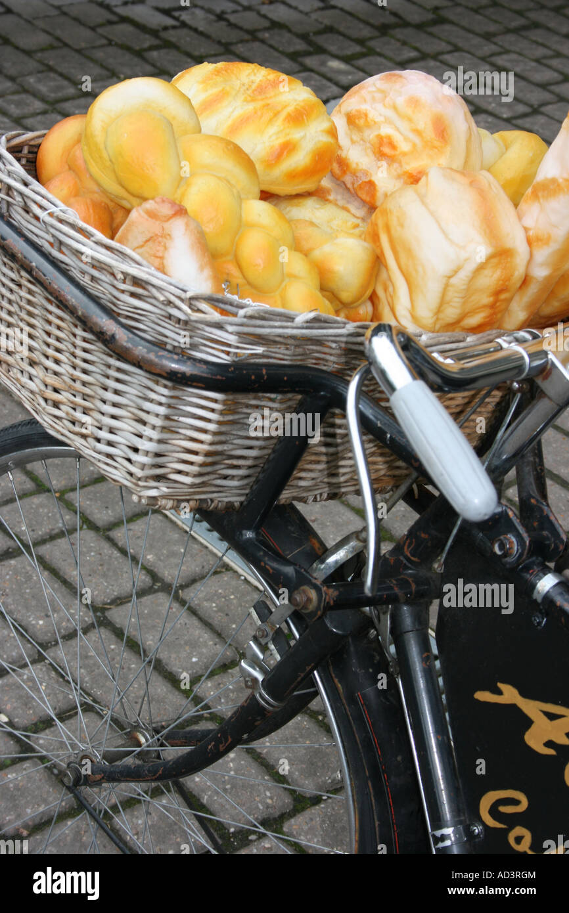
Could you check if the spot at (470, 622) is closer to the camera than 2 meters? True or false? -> True
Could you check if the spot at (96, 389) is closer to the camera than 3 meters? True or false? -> True
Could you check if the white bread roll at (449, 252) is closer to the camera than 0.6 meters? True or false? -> False
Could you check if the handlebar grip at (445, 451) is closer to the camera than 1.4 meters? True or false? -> True
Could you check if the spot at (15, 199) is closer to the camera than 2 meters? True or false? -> True
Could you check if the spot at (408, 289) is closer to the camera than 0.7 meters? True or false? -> False
